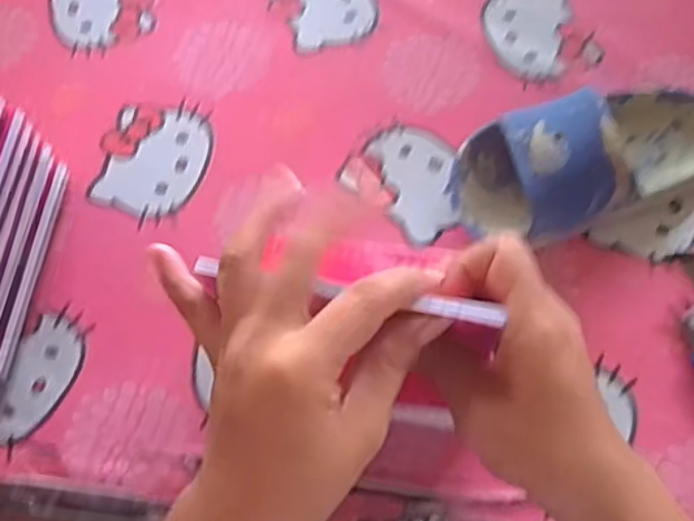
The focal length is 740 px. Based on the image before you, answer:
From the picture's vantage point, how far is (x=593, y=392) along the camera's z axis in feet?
0.997

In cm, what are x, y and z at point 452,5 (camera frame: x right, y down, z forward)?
(7.7, -18.5, 52.1)

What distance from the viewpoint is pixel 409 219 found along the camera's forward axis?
466mm

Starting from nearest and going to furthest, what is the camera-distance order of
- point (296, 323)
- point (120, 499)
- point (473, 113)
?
point (296, 323), point (120, 499), point (473, 113)

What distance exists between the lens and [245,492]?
284 mm

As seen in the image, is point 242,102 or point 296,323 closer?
point 296,323

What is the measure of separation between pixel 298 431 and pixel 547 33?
0.356 meters

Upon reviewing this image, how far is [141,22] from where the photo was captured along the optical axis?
1.759 ft

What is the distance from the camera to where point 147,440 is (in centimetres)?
43.2

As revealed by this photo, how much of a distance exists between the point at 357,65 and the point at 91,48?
0.192m

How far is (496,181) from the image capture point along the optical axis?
46.0 cm

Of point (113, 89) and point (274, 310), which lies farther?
point (113, 89)

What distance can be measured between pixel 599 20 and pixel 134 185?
340mm

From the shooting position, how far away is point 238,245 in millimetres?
303

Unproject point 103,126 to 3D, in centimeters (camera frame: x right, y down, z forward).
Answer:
(-16.3, -9.1, 50.5)

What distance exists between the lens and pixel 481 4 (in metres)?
0.520

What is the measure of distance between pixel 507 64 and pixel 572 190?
0.127 m

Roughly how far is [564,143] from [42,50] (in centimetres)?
36.9

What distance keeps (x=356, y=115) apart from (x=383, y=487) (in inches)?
9.26

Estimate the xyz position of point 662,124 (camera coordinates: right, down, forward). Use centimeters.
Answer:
(20.4, -8.8, 46.3)

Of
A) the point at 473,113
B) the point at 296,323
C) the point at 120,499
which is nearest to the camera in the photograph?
the point at 296,323

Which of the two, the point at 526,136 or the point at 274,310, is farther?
the point at 526,136

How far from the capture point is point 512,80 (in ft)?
1.630
